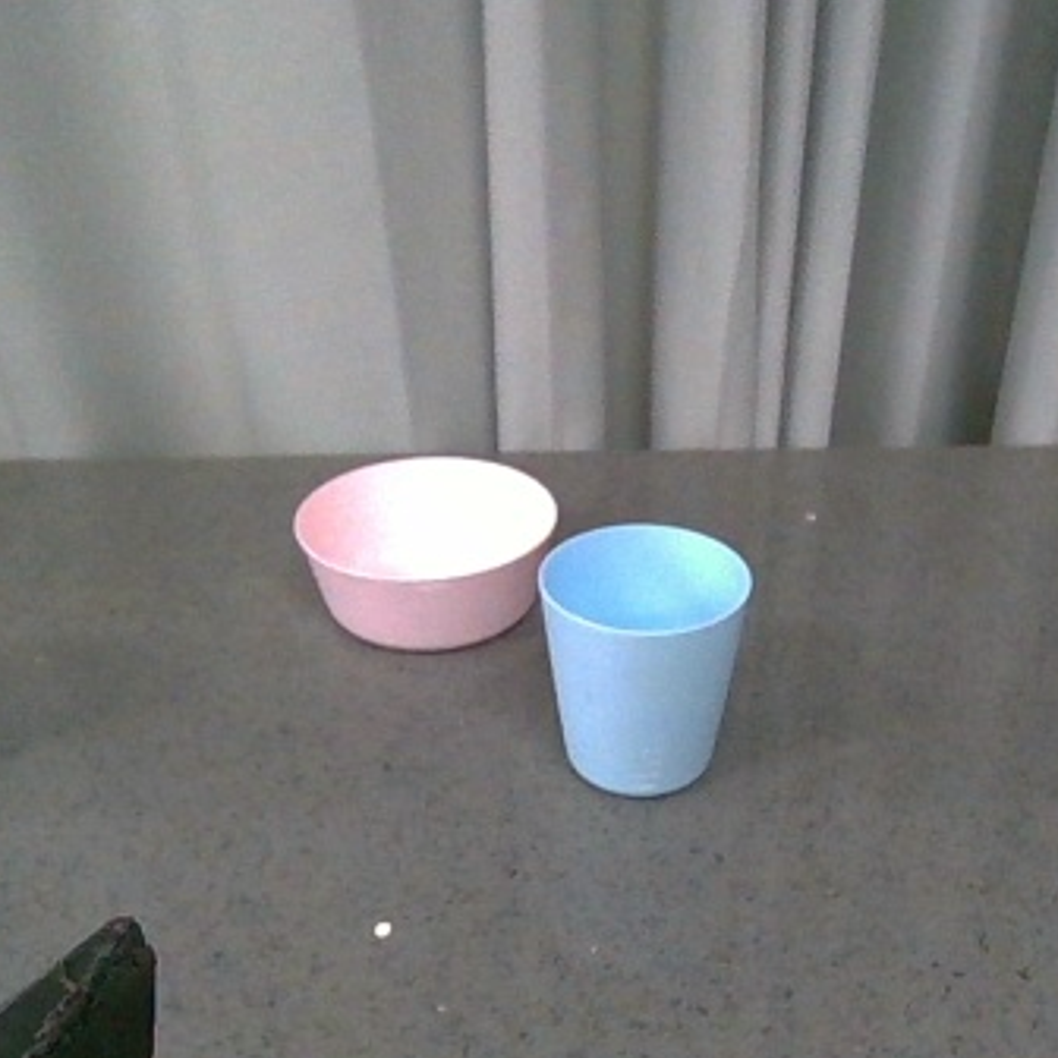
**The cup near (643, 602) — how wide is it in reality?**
6.5 cm

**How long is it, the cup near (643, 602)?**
I'd put the cup near (643, 602) at 10.6 cm.

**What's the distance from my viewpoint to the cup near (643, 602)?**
The camera is 49.8 cm from the cup near (643, 602).

